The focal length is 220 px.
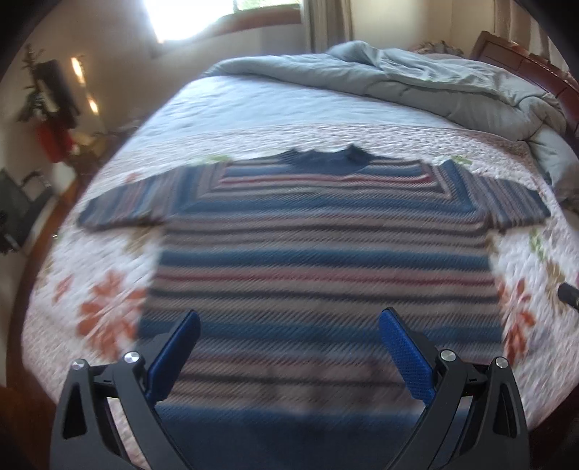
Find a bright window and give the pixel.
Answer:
(223, 11)

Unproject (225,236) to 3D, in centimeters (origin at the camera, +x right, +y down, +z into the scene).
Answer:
(-9.5, -1.4, 32.2)

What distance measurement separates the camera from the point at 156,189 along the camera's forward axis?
1.327 ft

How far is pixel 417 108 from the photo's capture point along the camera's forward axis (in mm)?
620

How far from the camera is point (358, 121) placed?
0.588 meters

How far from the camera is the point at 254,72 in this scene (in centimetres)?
96.6

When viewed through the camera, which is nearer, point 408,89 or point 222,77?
point 408,89

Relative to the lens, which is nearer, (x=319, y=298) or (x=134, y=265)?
(x=319, y=298)

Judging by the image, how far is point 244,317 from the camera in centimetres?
24.7

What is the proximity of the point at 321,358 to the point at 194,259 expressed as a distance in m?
0.215

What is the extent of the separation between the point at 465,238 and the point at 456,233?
18 millimetres

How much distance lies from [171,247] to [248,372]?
22.0cm

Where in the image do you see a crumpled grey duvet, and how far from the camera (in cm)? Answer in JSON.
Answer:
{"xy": [415, 83], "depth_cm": 55.5}

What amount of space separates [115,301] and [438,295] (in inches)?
18.44

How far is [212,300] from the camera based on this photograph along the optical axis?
261 mm

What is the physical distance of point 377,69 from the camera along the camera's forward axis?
0.712m

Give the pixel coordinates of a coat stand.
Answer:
(47, 105)

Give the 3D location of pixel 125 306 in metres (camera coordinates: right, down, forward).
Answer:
(-0.248, 0.092, 0.260)

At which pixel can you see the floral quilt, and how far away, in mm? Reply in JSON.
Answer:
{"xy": [105, 282], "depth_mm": 284}

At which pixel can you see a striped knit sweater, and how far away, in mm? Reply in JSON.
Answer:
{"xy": [318, 253], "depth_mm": 290}

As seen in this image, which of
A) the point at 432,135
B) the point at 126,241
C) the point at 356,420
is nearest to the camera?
the point at 356,420

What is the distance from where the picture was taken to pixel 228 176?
0.418 metres

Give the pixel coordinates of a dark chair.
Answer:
(21,202)
